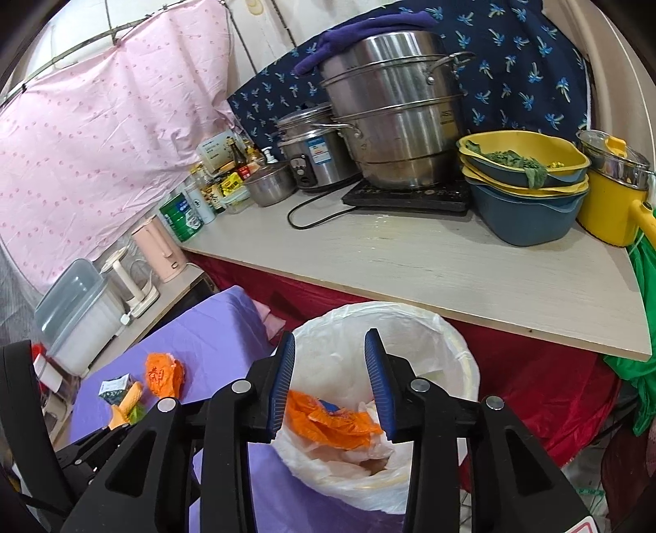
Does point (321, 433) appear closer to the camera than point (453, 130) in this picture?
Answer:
yes
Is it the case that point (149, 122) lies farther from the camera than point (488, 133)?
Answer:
yes
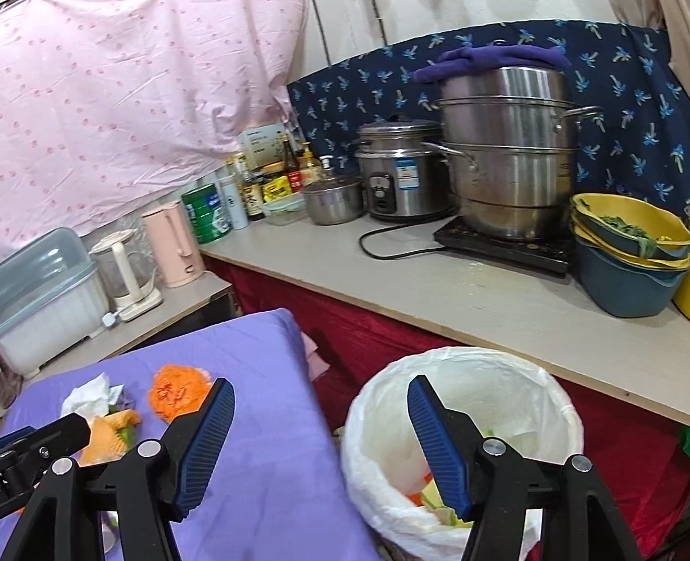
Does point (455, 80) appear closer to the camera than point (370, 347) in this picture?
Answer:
yes
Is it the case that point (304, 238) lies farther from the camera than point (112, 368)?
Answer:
yes
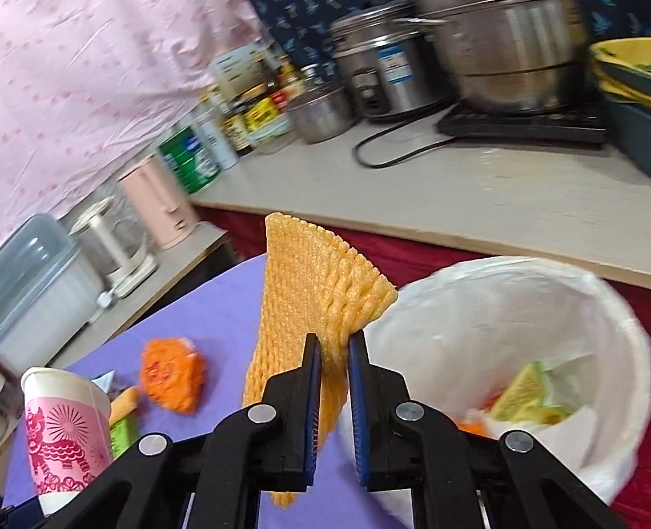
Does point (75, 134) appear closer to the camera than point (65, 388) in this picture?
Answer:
no
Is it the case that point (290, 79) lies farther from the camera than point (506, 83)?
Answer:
yes
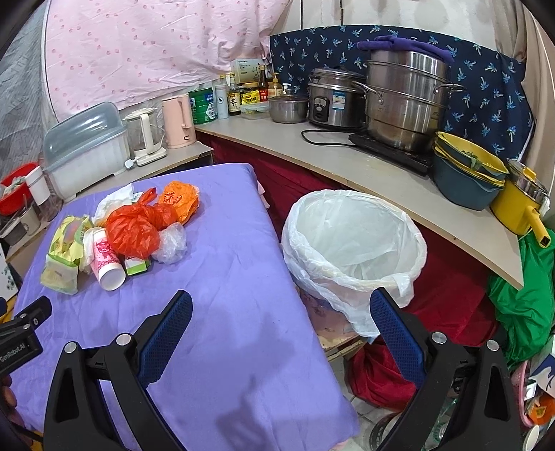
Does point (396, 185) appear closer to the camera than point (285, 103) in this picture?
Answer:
yes
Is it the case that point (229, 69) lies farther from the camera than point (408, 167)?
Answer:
yes
